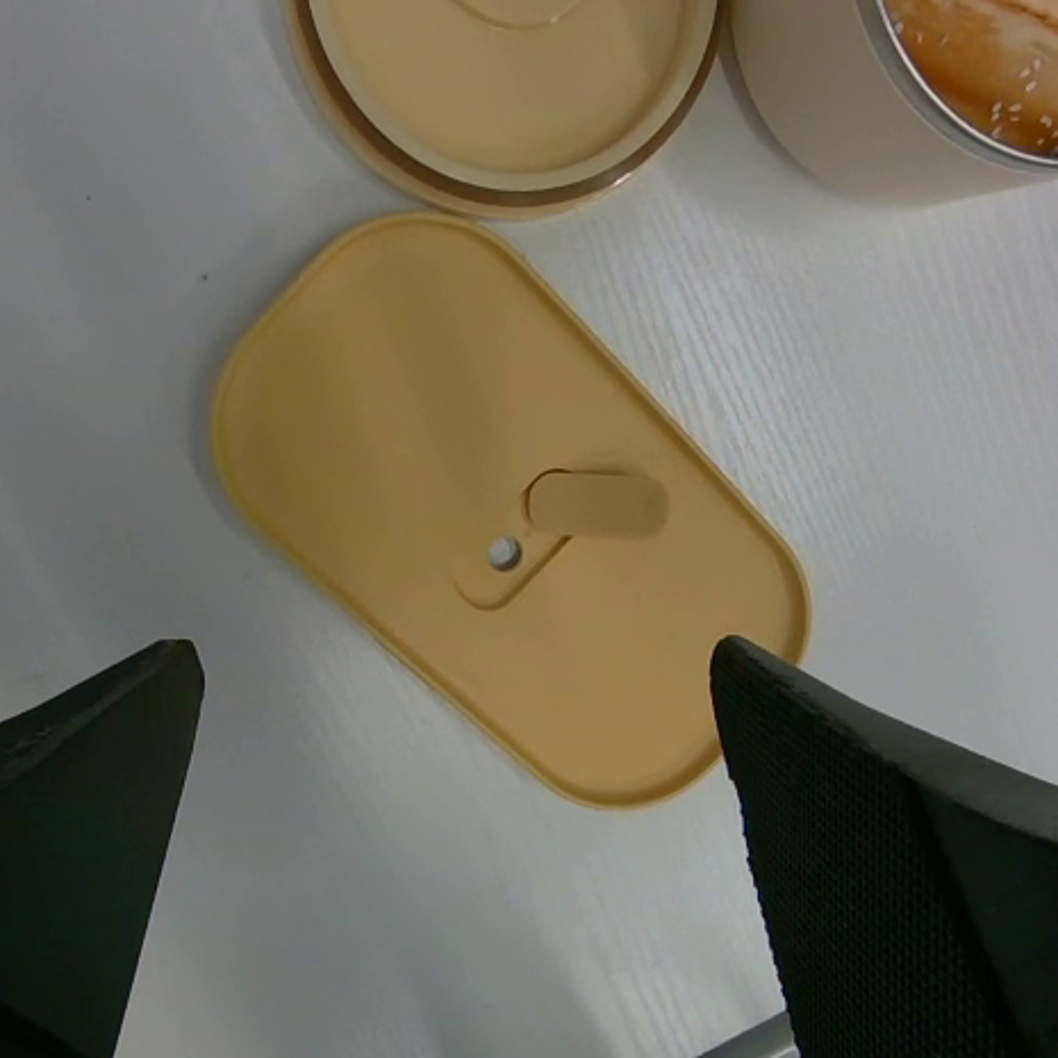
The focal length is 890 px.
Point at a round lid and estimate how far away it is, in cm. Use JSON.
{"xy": [499, 108], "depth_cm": 23.0}
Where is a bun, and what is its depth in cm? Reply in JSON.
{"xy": [1034, 69], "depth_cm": 19.8}
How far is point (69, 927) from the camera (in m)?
0.10
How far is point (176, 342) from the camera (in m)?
0.24
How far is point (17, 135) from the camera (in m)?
0.22
